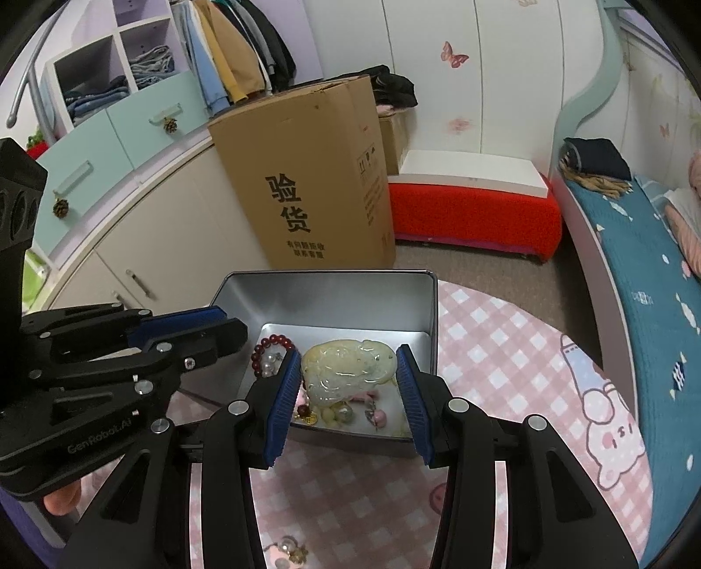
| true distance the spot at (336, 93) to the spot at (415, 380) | 0.669 m |
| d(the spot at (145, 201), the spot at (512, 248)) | 1.377 m |
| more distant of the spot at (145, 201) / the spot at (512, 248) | The spot at (512, 248) |
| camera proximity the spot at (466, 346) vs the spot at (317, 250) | The spot at (466, 346) |
